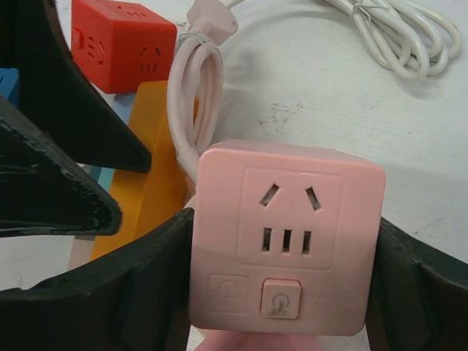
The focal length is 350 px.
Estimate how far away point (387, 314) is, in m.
0.10
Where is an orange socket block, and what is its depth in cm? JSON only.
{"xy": [122, 35], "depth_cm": 26.5}
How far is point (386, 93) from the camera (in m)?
0.27
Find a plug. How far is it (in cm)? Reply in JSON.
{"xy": [288, 211], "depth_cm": 10.7}
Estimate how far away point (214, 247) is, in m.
0.11
